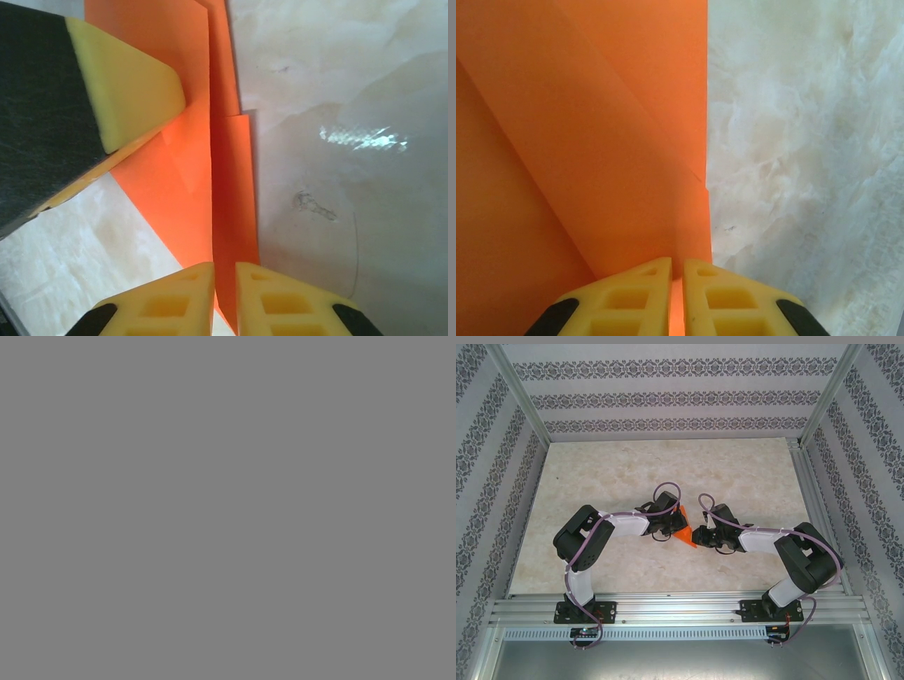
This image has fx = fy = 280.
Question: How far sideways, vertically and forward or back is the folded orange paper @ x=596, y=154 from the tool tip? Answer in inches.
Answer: 0.8in to the left, 1.8in up, 0.2in back

